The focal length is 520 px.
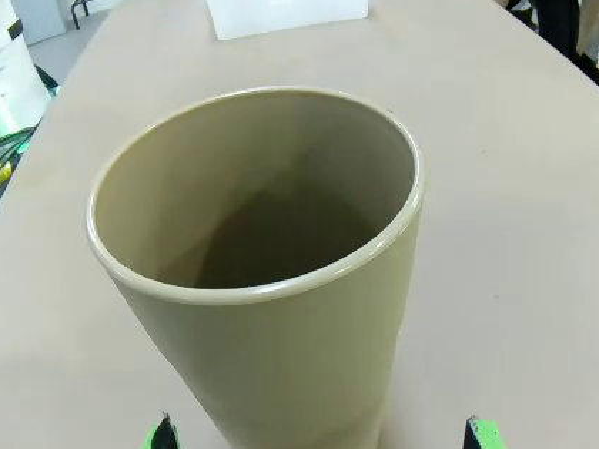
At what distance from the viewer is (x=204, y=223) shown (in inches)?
6.90

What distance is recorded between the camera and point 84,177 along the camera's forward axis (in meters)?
0.428

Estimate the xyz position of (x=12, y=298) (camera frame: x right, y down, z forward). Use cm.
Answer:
(-20.6, 4.8, 32.9)

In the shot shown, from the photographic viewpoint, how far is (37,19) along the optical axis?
10.794 ft

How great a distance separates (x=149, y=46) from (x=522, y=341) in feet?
1.919

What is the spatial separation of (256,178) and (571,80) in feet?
1.439

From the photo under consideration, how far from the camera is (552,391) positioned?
23.4 cm

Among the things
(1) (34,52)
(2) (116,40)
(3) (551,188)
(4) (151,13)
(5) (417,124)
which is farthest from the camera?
(1) (34,52)

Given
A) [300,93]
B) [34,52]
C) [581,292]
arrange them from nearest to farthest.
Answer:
[300,93], [581,292], [34,52]

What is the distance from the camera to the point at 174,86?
537mm

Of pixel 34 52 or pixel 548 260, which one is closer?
pixel 548 260

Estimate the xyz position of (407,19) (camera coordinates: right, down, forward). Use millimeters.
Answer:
(133, -262, 614)

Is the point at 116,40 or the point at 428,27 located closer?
the point at 428,27

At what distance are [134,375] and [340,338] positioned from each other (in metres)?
0.195

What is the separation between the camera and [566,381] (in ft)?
0.778

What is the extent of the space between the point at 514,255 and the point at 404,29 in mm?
380

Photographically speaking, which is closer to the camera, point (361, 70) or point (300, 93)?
point (300, 93)

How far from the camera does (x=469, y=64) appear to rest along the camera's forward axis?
0.507 m

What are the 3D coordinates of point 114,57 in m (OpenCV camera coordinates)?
(-0.244, -0.224, 0.637)

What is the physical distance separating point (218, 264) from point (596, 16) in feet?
7.387

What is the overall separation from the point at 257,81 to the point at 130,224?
1.307ft

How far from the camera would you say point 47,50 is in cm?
318.4

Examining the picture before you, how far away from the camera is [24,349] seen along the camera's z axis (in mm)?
293
